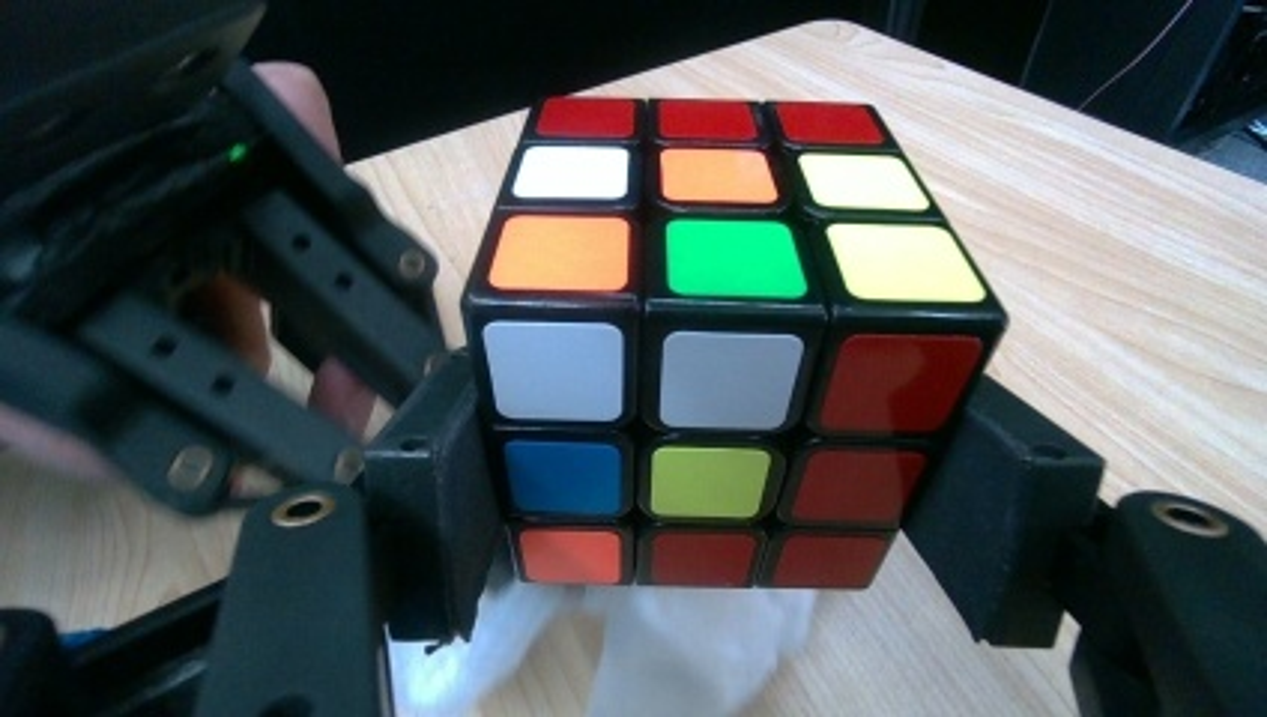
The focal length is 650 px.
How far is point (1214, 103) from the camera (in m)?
1.266
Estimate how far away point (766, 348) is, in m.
0.062
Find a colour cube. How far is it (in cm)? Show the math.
Pixel: (733, 309)
Edges: (469, 338), (992, 349)
Size in the image = √((992 - 469)² + (349 - 338)²) = 523 px
True size ≈ 5.1 cm
Depth = focal length × true size / size in the image = 650 × 5.1 / 523 = 6.3 cm
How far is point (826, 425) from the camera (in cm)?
7.0
